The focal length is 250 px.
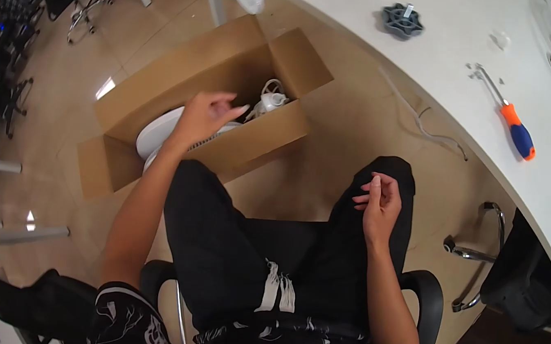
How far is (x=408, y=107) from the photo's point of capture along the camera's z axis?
104.2 cm

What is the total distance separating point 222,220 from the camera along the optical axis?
53.6cm

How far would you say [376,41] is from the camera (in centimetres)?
33.7

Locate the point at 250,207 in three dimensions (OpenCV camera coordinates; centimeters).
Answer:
(-11.3, 15.9, 112.4)

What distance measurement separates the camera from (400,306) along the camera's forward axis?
0.359 m

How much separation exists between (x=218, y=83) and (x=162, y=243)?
1.459ft

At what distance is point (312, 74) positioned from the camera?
601 mm

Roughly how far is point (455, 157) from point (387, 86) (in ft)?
1.620

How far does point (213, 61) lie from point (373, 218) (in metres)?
0.556

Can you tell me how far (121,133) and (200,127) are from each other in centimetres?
50.0

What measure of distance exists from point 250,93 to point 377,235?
55.3 centimetres

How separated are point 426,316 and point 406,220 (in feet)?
0.702

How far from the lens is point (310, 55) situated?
1.975ft

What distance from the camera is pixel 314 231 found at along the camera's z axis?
566 mm

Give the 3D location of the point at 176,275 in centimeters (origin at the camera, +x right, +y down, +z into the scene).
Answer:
(-22.1, 22.9, 49.3)

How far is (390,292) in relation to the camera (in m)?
0.371

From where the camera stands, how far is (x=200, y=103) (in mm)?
398

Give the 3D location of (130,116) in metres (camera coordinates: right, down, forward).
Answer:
(-0.454, -0.162, 0.676)
